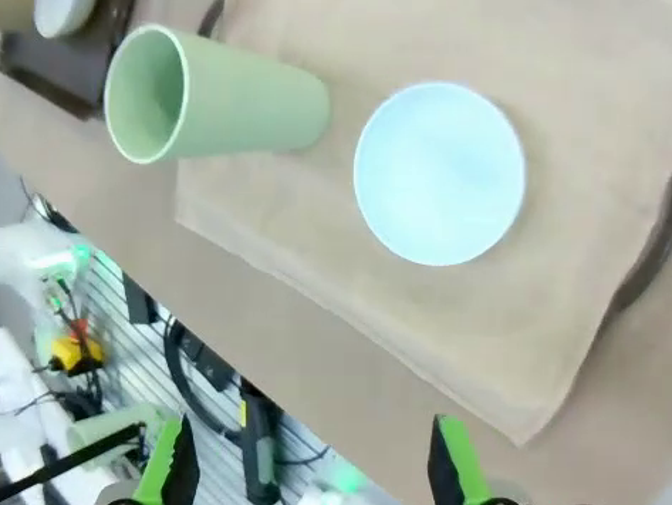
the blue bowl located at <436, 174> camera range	32.5 cm
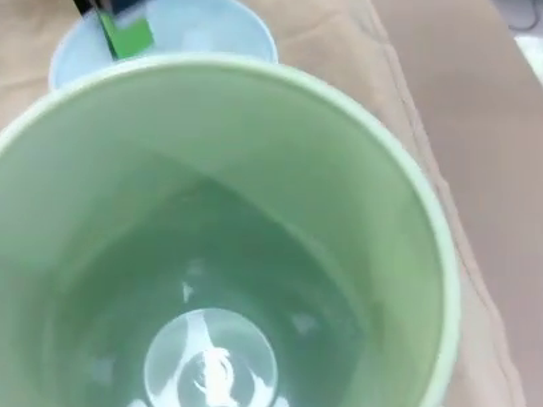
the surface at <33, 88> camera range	27.6 cm
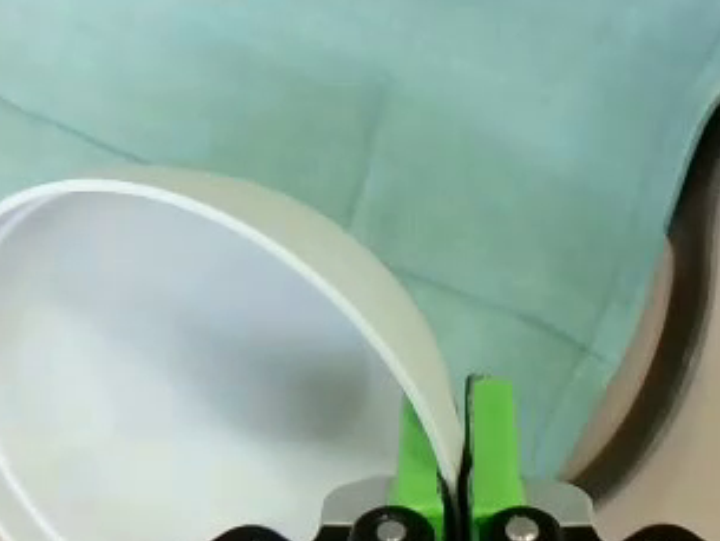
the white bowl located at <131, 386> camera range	18.2 cm
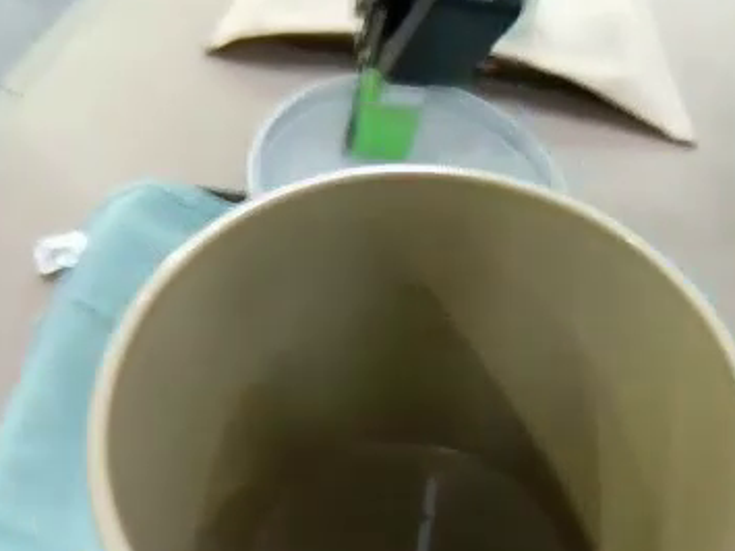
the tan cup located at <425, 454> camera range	16.9 cm
